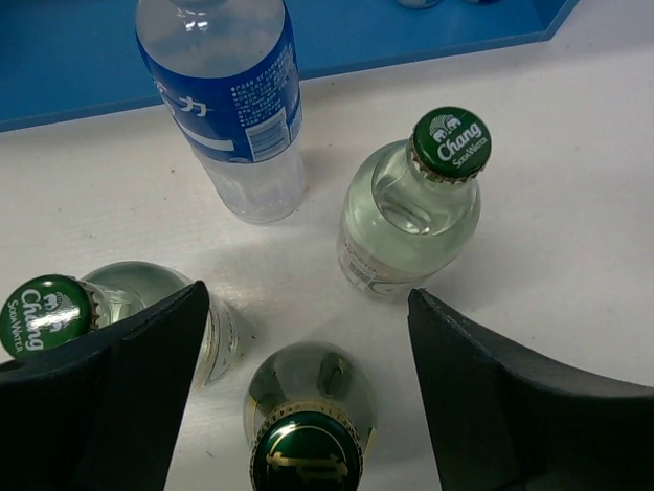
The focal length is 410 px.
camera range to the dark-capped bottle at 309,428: 9.6 centimetres
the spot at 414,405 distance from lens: 27.3 centimetres
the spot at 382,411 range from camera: 27.1 centimetres
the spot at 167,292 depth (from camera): 16.7 centimetres
